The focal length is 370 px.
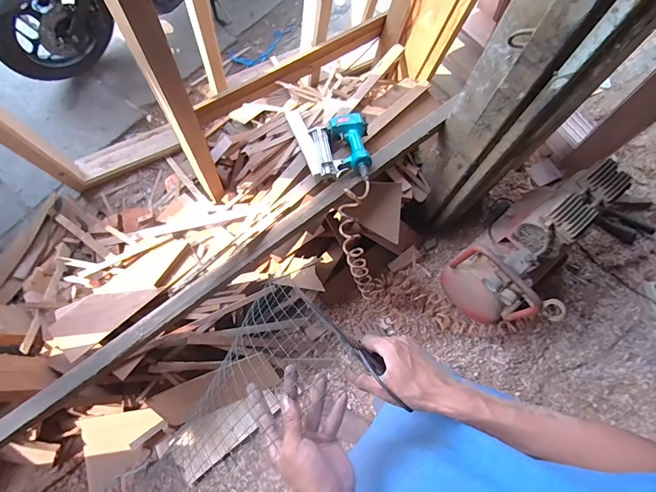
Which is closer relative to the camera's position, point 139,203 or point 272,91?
point 139,203

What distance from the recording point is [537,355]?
50.72 inches

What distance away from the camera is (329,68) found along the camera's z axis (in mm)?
1355

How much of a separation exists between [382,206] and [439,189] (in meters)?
0.230

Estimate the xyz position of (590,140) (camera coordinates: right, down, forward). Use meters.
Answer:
(1.054, -0.423, 1.501)

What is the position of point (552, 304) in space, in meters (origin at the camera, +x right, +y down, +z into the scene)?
(0.629, 0.163, 1.047)

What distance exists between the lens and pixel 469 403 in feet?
1.329

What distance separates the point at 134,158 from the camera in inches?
61.34

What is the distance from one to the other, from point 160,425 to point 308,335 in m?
0.574

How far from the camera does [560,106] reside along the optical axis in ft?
2.592

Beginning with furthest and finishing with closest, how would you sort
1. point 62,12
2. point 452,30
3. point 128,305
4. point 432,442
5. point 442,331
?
point 62,12 > point 442,331 > point 452,30 > point 128,305 > point 432,442

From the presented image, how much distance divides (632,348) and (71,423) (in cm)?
196.5

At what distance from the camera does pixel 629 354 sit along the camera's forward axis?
4.379ft

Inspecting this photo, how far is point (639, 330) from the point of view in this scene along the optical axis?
4.559 feet

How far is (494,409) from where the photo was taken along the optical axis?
0.400 m

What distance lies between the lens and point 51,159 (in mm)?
1244

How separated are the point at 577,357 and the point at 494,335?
1.088 feet

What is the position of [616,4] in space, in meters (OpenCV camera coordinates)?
(0.451, -0.377, 0.585)

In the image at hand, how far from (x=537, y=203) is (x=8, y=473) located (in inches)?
75.01

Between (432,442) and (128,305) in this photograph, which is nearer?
(432,442)

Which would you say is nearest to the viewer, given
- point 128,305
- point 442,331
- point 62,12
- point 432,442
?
point 432,442

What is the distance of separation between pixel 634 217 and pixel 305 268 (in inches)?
57.12

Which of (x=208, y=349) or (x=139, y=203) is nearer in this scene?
(x=208, y=349)
